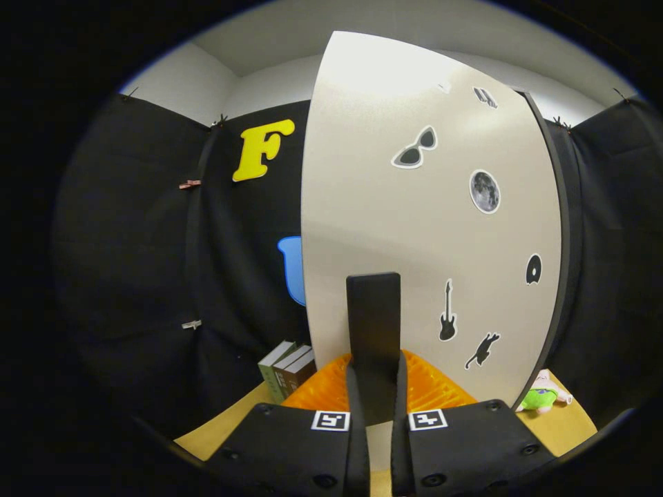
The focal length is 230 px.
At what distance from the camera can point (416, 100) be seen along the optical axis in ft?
0.413

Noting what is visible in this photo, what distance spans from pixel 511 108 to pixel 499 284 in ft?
0.610

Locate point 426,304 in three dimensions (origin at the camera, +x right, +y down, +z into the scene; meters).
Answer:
(0.059, 0.041, 0.130)

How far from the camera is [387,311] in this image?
0.112 meters

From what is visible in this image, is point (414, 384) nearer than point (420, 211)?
Yes

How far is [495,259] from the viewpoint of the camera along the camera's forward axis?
0.410ft

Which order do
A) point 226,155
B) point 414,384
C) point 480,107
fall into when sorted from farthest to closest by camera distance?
point 226,155, point 480,107, point 414,384

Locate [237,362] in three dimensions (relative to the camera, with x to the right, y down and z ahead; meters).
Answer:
(-0.491, 0.610, 0.903)

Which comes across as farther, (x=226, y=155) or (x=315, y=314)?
(x=226, y=155)

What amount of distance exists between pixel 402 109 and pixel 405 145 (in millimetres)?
37

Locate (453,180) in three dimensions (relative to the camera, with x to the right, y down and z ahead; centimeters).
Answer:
(7.8, -5.3, 12.8)

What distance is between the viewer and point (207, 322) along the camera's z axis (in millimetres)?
906

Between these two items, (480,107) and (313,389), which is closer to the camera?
(313,389)

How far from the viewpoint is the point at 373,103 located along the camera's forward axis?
0.127m

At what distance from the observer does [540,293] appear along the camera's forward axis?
11.8 centimetres

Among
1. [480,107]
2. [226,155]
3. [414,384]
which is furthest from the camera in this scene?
[226,155]

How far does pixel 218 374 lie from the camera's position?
0.894m

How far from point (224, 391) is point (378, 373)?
1.282 m

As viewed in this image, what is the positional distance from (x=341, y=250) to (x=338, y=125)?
94 mm

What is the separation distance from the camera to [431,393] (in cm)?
7.5

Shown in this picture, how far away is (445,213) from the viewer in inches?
5.07

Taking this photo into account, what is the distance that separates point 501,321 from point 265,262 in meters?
0.831

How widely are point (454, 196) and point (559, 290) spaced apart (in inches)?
5.27
